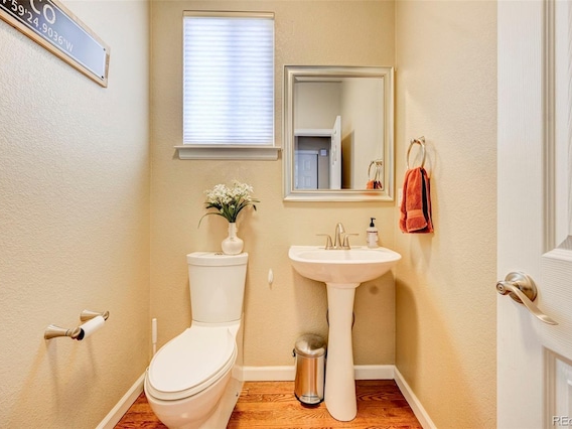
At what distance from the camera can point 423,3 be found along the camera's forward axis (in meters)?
1.33

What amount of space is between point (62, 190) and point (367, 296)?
5.37 feet

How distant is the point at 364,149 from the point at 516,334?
1365 mm

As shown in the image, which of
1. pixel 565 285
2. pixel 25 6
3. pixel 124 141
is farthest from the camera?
pixel 124 141

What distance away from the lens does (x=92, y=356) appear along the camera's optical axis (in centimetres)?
122

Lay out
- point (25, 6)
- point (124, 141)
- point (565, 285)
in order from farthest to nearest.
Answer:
point (124, 141) > point (25, 6) > point (565, 285)

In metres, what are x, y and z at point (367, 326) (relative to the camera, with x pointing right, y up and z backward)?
(0.52, -0.72, -1.73)

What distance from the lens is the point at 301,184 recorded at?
173 cm

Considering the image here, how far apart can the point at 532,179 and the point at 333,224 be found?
124 centimetres

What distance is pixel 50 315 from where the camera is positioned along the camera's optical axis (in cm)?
101

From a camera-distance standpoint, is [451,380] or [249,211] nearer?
[451,380]

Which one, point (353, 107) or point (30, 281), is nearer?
point (30, 281)

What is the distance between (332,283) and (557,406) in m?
0.98

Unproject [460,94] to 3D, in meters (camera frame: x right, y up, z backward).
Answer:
(0.68, 0.47, -1.03)

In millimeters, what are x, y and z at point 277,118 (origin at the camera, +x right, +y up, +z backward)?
(-52, 612, -1738)

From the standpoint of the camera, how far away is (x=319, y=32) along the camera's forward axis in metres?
1.71

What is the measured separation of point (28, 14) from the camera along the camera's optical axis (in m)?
0.91

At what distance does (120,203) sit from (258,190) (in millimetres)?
743

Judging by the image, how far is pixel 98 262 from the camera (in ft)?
4.14

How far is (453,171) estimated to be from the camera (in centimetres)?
108

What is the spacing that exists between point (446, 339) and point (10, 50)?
187cm

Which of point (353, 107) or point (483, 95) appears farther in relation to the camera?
point (353, 107)

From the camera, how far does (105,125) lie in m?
1.32
